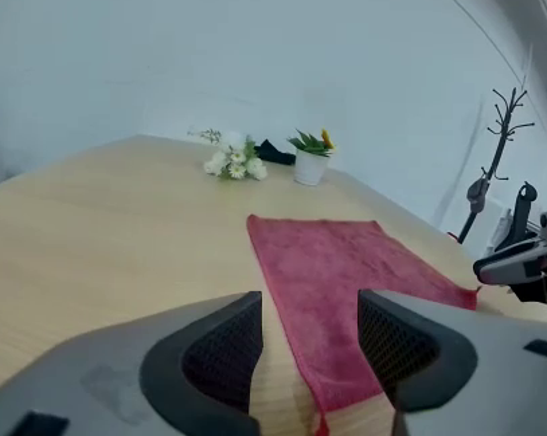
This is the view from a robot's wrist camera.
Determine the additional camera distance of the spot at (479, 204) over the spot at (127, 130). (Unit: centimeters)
23.5
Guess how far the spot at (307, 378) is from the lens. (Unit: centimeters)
12.7
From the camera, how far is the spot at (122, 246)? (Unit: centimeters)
21.0
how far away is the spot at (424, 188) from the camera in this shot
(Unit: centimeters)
117.1
